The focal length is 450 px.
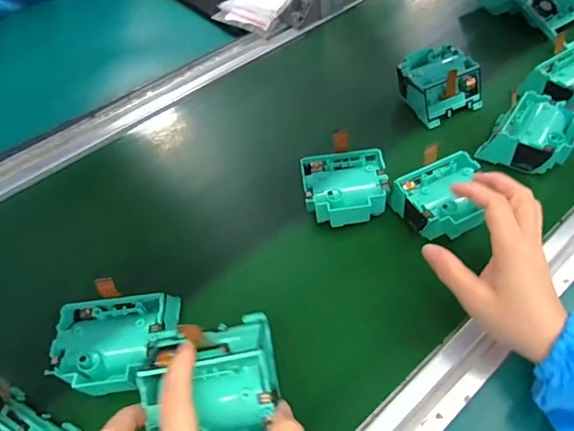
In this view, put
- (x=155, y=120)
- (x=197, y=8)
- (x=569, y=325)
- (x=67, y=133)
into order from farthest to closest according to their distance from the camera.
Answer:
(x=155, y=120)
(x=197, y=8)
(x=67, y=133)
(x=569, y=325)

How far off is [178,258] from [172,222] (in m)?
0.068

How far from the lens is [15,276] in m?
0.659

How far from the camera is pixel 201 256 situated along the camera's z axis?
87.7cm

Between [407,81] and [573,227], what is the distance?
0.735 feet

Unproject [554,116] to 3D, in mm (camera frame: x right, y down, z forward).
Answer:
(258, -95, 416)

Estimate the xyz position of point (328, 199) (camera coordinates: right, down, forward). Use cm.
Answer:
(3.7, -1.2, 39.0)

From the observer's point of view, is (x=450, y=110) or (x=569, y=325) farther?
(x=450, y=110)

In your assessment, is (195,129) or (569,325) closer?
(569,325)

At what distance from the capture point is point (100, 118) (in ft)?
1.801

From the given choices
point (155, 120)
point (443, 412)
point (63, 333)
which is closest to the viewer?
point (443, 412)

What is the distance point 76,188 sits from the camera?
0.743m

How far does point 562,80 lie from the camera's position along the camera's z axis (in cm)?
44.5

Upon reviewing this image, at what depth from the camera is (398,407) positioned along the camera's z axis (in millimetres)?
298

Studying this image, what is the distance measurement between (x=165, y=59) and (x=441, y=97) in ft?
1.908

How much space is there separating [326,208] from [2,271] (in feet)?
1.623

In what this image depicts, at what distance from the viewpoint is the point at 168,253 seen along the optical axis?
84.7 cm

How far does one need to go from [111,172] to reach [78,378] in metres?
0.515

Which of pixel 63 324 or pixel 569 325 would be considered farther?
pixel 63 324

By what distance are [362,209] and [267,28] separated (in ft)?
1.134

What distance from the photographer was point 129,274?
800 mm

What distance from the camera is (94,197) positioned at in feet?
2.496

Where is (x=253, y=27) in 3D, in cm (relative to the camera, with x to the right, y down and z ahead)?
(-4.0, -24.0, 61.9)
